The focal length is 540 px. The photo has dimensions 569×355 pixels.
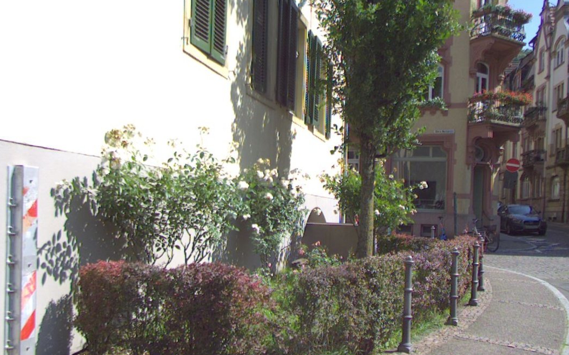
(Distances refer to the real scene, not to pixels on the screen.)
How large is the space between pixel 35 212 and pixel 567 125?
44.4 m

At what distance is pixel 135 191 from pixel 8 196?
1.10m

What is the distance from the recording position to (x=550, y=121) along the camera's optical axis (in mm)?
45491

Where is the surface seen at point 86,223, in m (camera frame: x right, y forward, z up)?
(-1.74, 4.60, -0.39)

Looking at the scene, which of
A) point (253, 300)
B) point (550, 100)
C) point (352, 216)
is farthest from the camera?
point (550, 100)

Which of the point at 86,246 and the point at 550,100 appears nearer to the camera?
the point at 86,246

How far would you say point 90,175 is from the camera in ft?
15.3

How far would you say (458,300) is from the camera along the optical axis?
7659 millimetres

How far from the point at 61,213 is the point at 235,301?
9.66 ft

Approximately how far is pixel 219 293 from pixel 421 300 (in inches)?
108

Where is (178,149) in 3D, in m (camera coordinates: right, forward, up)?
(-1.09, 5.52, 0.28)

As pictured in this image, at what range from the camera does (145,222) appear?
5.03m

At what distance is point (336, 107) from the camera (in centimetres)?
929

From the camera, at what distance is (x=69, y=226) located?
4.38m

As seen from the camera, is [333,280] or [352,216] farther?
[352,216]

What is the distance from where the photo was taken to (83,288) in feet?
13.5

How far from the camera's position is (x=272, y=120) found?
9293mm

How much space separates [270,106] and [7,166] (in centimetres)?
573

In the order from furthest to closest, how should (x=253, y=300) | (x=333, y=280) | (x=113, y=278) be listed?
(x=253, y=300) > (x=333, y=280) > (x=113, y=278)

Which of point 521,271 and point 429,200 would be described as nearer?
point 521,271

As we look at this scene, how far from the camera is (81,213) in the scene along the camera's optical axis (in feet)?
14.9

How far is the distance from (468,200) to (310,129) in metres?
13.6

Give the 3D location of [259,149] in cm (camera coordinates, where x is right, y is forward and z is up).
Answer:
(-41, 870, 43)
